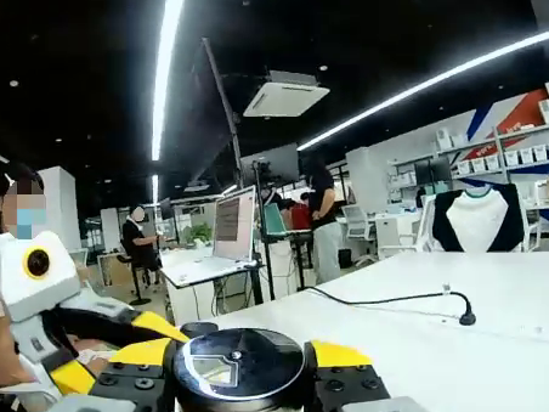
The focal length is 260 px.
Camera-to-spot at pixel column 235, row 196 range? 0.94 m
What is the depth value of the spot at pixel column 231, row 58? 2.69 m
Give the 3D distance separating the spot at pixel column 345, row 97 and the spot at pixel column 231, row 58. 2.17 m
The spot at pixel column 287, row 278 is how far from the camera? 2.18 m
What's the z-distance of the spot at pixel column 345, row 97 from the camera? 4.02 m
